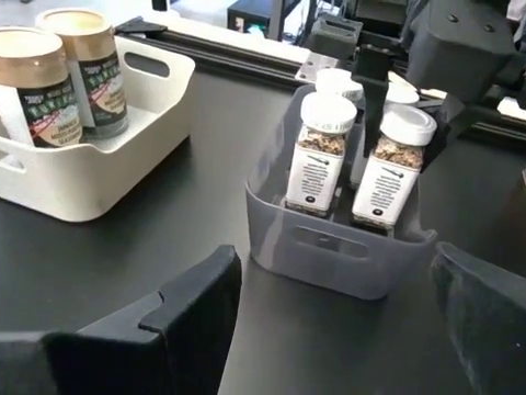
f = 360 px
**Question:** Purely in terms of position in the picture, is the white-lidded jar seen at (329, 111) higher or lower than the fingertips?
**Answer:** Higher.

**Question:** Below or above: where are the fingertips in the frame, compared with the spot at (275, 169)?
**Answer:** Below.

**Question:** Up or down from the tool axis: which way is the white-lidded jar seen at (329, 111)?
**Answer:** Up.

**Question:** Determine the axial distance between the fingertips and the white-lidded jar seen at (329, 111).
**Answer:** 19.5 centimeters.

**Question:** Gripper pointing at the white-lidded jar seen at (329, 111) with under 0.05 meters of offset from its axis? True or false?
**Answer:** True.

